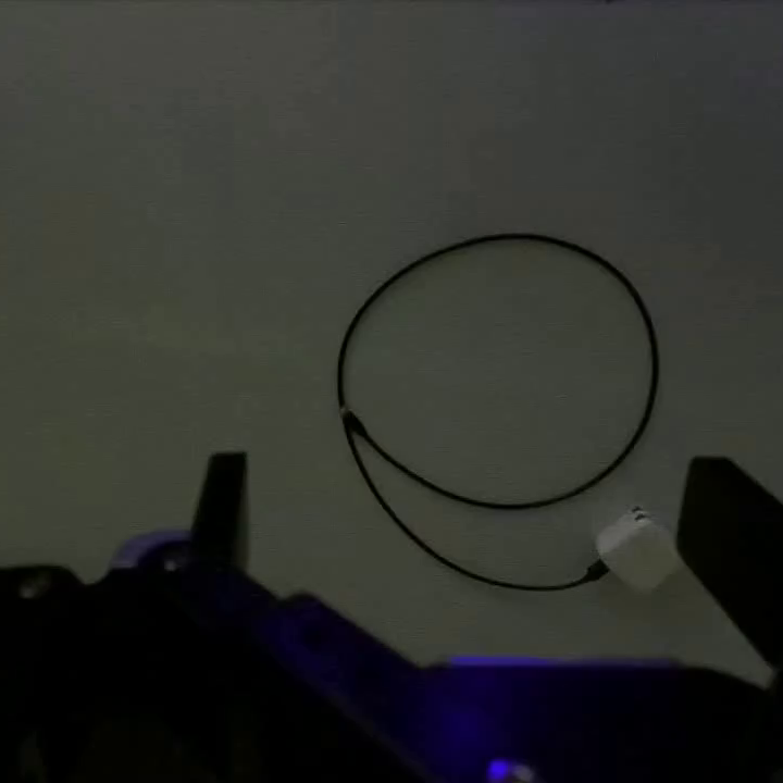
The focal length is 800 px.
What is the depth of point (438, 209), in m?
0.550
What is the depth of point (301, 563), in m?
0.645
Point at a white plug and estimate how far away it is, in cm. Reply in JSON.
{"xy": [637, 550], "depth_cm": 55.7}
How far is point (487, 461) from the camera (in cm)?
59.2
